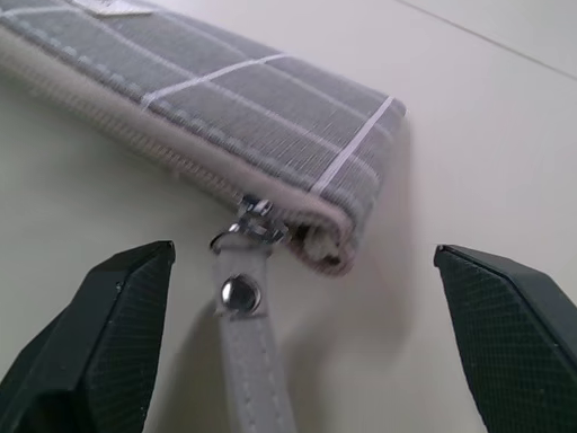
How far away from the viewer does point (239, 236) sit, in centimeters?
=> 9.6 cm
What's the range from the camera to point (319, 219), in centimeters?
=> 9.6 cm
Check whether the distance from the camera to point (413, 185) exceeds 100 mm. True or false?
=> true
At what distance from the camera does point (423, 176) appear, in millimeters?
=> 159 mm
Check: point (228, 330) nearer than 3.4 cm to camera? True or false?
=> false
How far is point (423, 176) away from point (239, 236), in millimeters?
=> 87 mm
